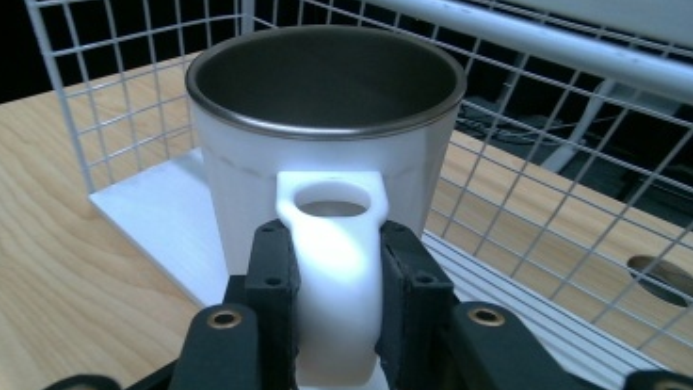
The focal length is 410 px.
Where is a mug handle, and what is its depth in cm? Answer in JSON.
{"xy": [332, 208], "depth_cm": 11.1}
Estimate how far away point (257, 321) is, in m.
0.066
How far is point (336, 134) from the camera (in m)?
0.096
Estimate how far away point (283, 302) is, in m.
0.070
